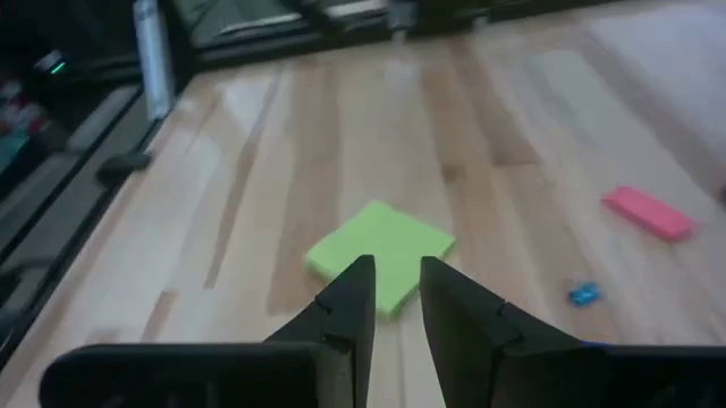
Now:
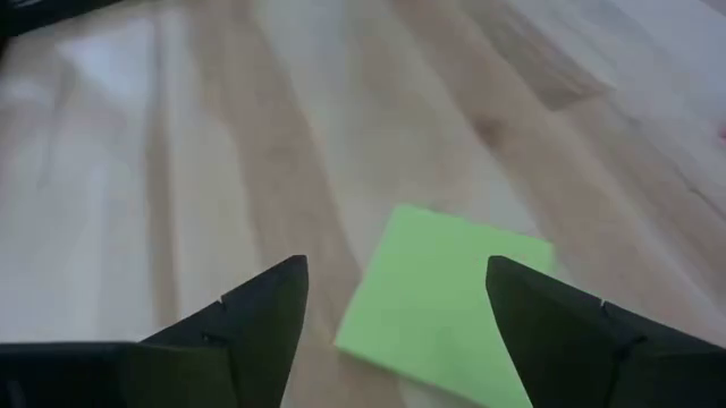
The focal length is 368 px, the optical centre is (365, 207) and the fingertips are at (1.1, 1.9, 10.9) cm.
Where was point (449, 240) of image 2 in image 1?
[393, 223]
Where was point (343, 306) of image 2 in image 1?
[319, 238]
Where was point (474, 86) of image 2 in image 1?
[453, 145]
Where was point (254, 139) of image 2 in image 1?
[308, 153]
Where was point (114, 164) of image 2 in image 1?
[223, 157]
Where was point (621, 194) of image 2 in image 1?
[516, 222]
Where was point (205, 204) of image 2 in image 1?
[266, 184]
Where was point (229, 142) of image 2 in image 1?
[293, 152]
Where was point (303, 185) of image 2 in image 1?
[325, 181]
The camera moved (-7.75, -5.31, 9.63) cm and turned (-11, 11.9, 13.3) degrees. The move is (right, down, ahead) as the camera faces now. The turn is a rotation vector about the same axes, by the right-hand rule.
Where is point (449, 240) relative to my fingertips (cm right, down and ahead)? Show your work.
Match in image 1: (393, 223)
Lens distortion: small
Without the rotation = (393, 223) rotated by (11, -11.9, -13.3) degrees = (311, 154)
Shift in x = 311 − 449 = -138 px
Pixels from centre = 311 − 365 = -54 px
Depth = (focal length × move right − pixels from centre × move ahead) ÷ shift = (368 × (-7.75) − (-54) × 9.63) ÷ (-138) = (-2852 − (-520.02)) ÷ (-138) = -2331.98 ÷ (-138) = 16.9 cm
Right of the camera = (x − centre x) × depth ÷ focal length = (449 − 365) × 16.9 ÷ 368 = 3.9 cm
Down from the camera = (y − centre y) × depth ÷ focal length = (240 − 207) × 16.9 ÷ 368 = 1.5 cm
From the fingertips = (right, down, depth) − fingertips = (3.9, 1.5, 16.9) − (1.1, 1.9, 10.9) = (2.8, -0.4, 6.0) cm
Between the fingers? no
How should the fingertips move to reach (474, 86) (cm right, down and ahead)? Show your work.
Match in image 1: (453, 145)
Lens distortion: small
Without the rotation = (453, 145) rotated by (11, -11.9, -13.3) degrees = (353, 61)
Shift in x = 353 − 474 = -121 px
Pixels from centre = 353 − 365 = -12 px
Depth = (focal length × move right − pixels from centre × move ahead) ÷ shift = (368 × (-7.75) − (-12) × 9.63) ÷ (-121) = (-2852 − (-115.56)) ÷ (-121) = -2736.44 ÷ (-121) = 22.6 cm
Right of the camera = (x − centre x) × depth ÷ focal length = (474 − 365) × 22.6 ÷ 368 = 6.7 cm
Down from the camera = (y − centre y) × depth ÷ focal length = (86 − 207) × 22.6 ÷ 368 = -7.4 cm
From the fingertips = (right, down, depth) − fingertips = (6.7, -7.4, 22.6) − (1.1, 1.9, 10.9) = (5.6, -9.3, 11.7) cm
Between the fingers? no
